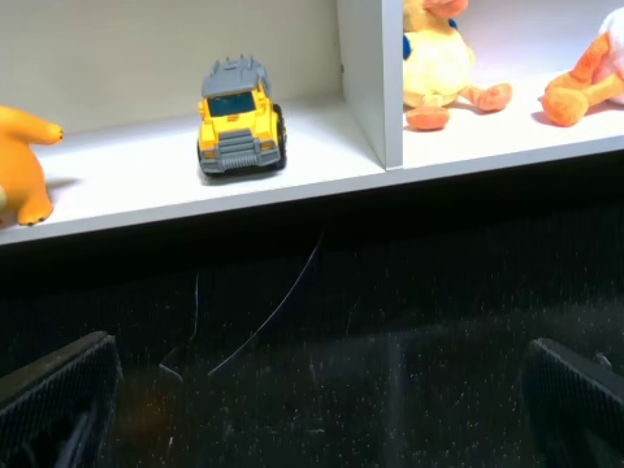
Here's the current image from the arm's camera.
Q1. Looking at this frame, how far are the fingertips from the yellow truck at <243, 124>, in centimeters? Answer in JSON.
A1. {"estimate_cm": 22.6}

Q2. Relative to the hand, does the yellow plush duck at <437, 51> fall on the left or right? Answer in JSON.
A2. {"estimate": "right"}

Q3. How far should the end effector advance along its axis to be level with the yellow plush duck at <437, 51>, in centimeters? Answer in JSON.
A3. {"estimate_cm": 30.7}

